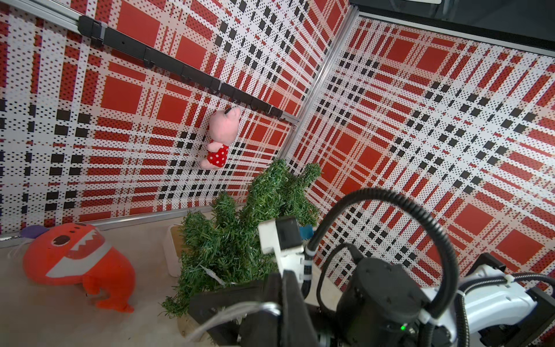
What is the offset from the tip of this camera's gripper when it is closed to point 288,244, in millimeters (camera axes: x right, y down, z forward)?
(8, 20, 106)

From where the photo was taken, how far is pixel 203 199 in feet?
2.759

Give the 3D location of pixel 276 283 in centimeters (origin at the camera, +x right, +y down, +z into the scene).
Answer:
(-0.2, 4.4, 8.3)

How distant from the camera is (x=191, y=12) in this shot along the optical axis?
449mm

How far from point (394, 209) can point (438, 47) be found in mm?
550

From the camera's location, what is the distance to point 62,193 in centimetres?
48.1

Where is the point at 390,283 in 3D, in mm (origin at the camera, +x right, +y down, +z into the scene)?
(99, 94, 175)

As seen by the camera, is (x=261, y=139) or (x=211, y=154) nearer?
(x=211, y=154)

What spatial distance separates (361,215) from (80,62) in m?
0.918

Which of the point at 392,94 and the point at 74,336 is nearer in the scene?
the point at 74,336

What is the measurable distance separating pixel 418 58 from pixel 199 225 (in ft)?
2.853

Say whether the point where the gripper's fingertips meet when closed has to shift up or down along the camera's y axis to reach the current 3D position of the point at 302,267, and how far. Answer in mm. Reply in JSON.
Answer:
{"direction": "down", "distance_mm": 40}

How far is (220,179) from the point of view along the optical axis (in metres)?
0.847

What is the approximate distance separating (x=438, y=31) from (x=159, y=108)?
0.926 metres

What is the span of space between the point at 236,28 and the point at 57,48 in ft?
1.228

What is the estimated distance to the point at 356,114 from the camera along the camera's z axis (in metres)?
0.824

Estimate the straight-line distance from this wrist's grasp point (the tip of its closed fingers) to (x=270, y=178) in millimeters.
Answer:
225

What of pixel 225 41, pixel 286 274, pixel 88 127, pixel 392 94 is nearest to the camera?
pixel 286 274

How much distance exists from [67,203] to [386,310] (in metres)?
0.722

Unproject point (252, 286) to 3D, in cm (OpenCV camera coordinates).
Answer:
(-2.9, 11.3, 20.6)

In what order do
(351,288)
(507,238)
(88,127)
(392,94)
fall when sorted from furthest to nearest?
(392,94) → (507,238) → (88,127) → (351,288)

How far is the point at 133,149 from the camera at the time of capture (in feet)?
1.760

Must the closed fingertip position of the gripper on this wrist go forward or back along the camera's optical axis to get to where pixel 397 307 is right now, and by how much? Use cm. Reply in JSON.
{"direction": "forward", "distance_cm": 6.1}

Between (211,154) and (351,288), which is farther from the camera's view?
(211,154)

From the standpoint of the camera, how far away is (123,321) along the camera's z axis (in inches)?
15.50

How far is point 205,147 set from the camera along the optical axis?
0.701 m

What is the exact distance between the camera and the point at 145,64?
1.337 feet
